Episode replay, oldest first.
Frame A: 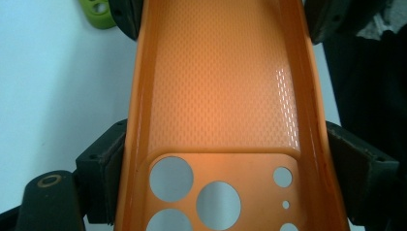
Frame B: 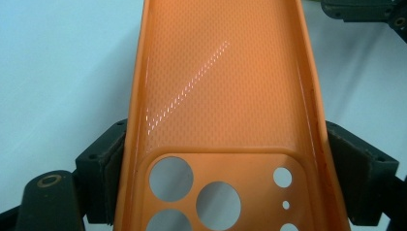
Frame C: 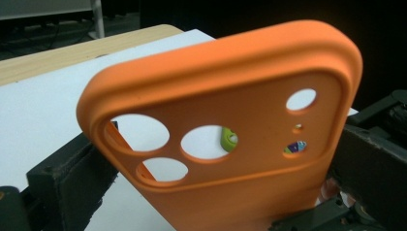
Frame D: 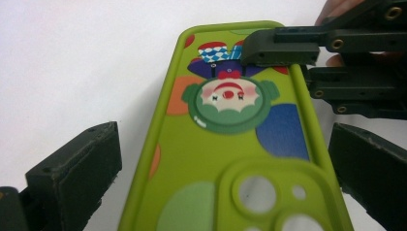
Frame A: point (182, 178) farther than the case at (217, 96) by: 8.4 cm
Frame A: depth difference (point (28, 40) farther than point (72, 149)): 2.7 cm
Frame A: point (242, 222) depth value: 7.1 cm
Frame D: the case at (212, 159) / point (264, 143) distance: 2.3 cm
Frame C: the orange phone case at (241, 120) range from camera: 5.6 cm
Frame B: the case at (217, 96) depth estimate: 8.4 cm
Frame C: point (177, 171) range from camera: 23.8 cm
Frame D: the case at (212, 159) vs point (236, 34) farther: point (236, 34)
